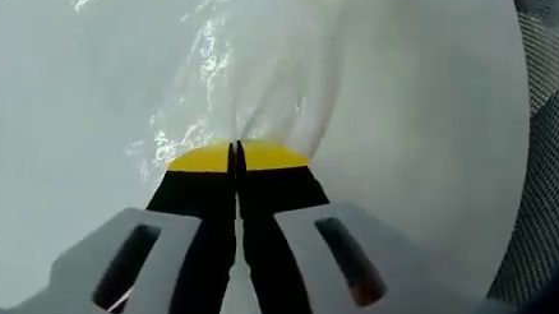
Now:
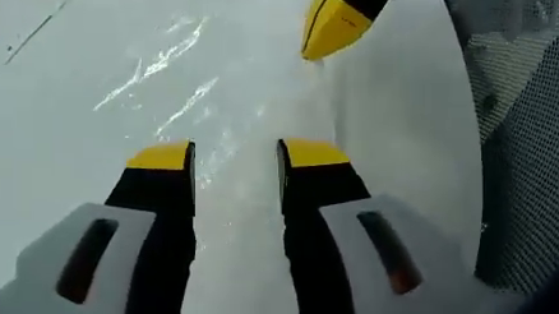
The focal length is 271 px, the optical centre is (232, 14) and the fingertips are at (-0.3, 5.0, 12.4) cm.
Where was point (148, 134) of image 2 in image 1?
[137, 63]
